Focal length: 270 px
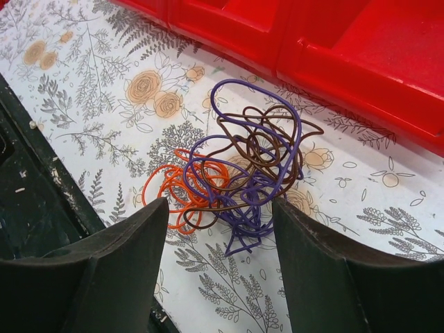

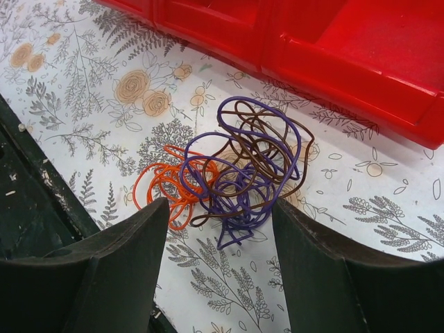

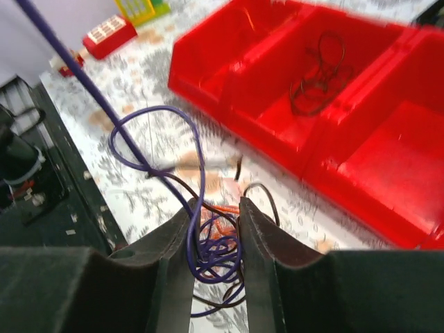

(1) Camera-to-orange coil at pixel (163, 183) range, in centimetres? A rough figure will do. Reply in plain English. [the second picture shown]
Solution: The camera sees the orange coil at pixel (163, 183) at a depth of 22 cm.
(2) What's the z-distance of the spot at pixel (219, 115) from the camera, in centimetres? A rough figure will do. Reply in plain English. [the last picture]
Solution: The camera sees the spot at pixel (219, 115) at a depth of 32 cm.
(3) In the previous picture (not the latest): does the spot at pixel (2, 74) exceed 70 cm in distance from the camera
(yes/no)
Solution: No.
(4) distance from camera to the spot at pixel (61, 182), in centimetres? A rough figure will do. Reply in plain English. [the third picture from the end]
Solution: From the lens, the spot at pixel (61, 182) is about 28 cm away.
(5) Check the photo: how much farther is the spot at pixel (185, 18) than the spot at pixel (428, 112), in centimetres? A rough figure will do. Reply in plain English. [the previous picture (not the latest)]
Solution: Along the optical axis, the spot at pixel (185, 18) lies beyond the spot at pixel (428, 112) by 9 cm.
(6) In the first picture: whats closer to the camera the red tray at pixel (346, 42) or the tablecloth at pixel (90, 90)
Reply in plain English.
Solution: When the red tray at pixel (346, 42) and the tablecloth at pixel (90, 90) are compared by distance to the camera, the closer is the red tray.
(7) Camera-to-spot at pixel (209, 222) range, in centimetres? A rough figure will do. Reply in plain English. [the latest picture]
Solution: From the lens, the spot at pixel (209, 222) is about 29 cm away.
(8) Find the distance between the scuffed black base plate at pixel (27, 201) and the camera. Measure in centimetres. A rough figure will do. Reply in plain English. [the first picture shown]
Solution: In camera coordinates, the scuffed black base plate at pixel (27, 201) has a depth of 28 cm.
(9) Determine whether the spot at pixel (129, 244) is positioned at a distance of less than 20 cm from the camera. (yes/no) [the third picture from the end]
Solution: Yes.
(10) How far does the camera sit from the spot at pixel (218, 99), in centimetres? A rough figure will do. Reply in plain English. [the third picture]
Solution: The spot at pixel (218, 99) has a depth from the camera of 32 cm.
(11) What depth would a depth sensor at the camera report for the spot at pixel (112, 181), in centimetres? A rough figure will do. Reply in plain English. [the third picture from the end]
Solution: The z-distance from the camera to the spot at pixel (112, 181) is 25 cm.
